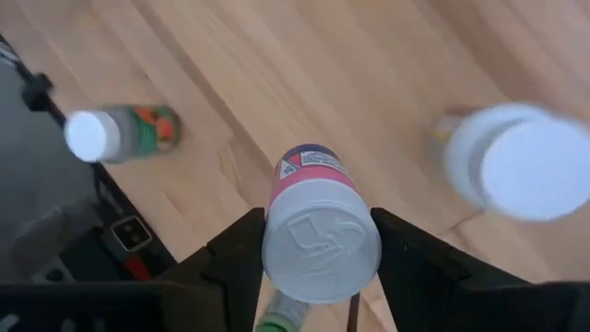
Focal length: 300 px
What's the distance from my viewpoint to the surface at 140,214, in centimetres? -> Roughly 43.6 centimetres.
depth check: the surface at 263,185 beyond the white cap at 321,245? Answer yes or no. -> yes
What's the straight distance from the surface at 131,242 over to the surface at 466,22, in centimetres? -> roughly 46.9 centimetres
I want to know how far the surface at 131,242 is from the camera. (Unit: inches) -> 15.7 inches, roughly.
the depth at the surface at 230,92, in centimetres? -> The surface at 230,92 sits about 31.7 centimetres away.
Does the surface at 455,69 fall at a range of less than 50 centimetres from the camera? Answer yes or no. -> yes
